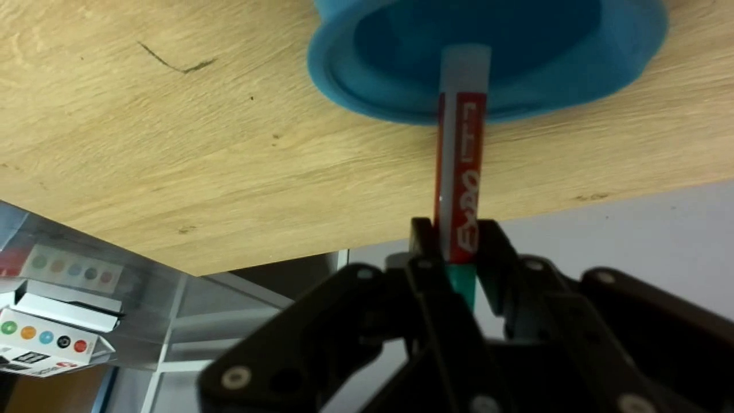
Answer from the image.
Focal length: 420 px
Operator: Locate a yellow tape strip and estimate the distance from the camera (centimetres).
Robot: There isn't a yellow tape strip in this view.
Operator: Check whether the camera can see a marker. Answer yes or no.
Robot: yes
